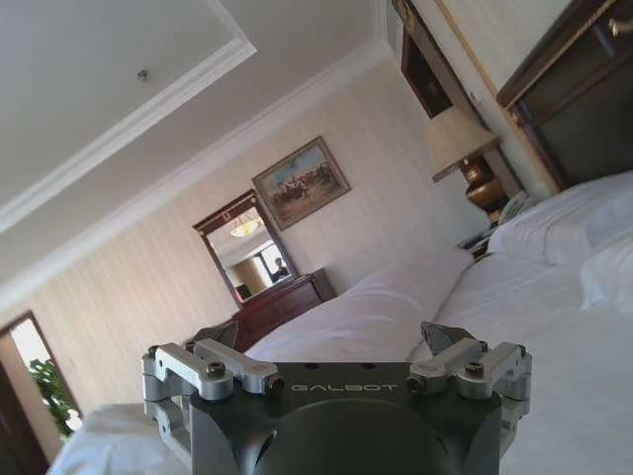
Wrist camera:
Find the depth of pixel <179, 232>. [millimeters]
Close to 3999mm.

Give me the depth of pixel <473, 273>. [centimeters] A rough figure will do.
The depth is 145cm.

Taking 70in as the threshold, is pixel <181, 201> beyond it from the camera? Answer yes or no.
yes

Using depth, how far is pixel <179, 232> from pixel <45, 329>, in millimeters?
Close to 2034mm.

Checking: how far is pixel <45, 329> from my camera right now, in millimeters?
4371mm from the camera.

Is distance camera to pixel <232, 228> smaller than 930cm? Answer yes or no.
yes

